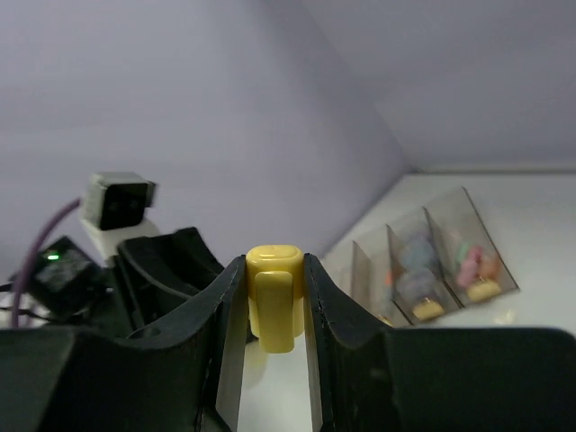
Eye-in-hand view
Compute the depth of point (x=373, y=152) in camera coordinates. Answer: 37.5 inches.
Estimate the camera's range to point (x=550, y=393). Answer: 1.2 inches.
Which is closest to the camera between point (x=86, y=166) and point (x=469, y=323)? Answer: Point (x=469, y=323).
What is the depth separation between point (x=121, y=295) and point (x=58, y=121), the farther of the two? Answer: 17.0 inches.
Checking: how far is point (x=112, y=52) from my camera right now? Answer: 28.1 inches.
